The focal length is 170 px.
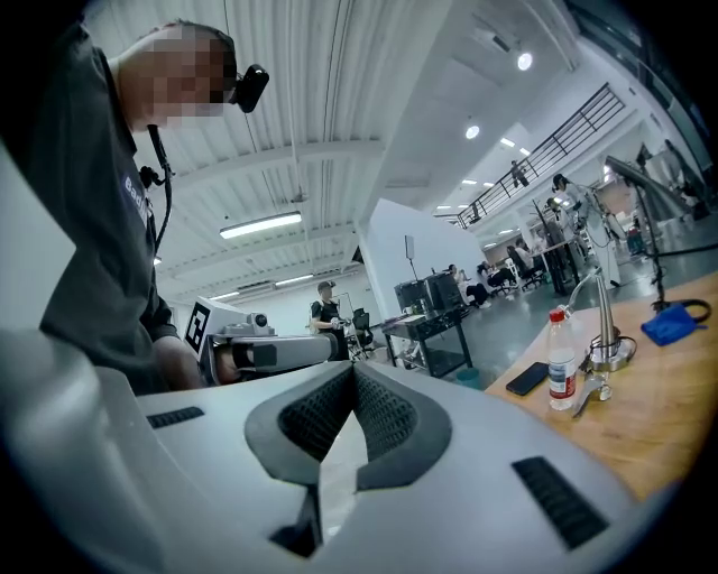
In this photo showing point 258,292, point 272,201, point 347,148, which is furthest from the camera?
point 258,292

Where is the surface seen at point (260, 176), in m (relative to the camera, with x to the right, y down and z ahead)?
(-1.207, -1.330, 1.723)

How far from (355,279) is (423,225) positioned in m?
2.371

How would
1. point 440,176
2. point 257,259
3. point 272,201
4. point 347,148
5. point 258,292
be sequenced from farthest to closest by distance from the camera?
point 258,292 → point 257,259 → point 440,176 → point 272,201 → point 347,148

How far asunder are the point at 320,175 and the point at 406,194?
2171mm

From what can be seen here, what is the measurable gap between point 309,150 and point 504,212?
563.3 centimetres

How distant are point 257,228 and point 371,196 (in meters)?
1.781

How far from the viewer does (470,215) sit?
4.432 metres

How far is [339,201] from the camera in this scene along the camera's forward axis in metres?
2.731

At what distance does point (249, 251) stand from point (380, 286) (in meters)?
2.753

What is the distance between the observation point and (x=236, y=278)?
13.726 feet

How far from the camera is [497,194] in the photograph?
13.030ft

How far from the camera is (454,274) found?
348.7 centimetres

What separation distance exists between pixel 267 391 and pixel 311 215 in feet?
10.497

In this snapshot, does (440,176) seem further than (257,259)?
No

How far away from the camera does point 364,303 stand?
15.812ft

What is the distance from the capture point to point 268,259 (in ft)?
12.863

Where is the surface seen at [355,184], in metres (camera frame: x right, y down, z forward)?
(-0.051, -1.560, 2.434)

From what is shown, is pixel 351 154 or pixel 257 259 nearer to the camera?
pixel 351 154

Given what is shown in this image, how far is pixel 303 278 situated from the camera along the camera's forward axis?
472.2 cm

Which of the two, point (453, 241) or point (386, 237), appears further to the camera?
point (453, 241)

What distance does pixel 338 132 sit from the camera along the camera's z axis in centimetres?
150.8

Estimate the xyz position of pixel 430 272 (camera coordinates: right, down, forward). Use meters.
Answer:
(1.509, -0.226, 3.390)
